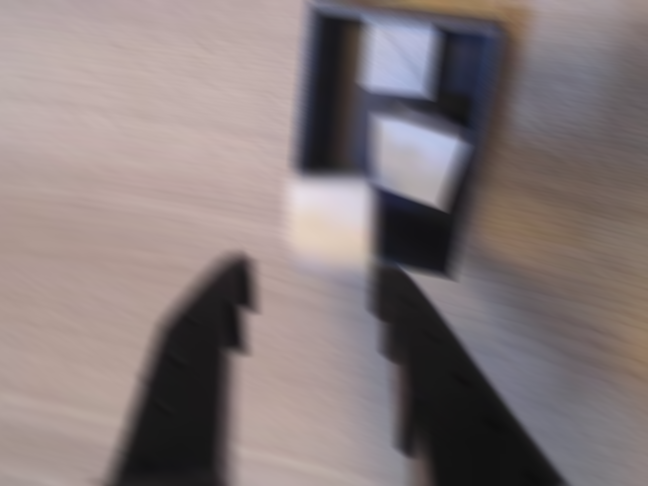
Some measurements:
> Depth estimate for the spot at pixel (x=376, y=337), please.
17.7 centimetres
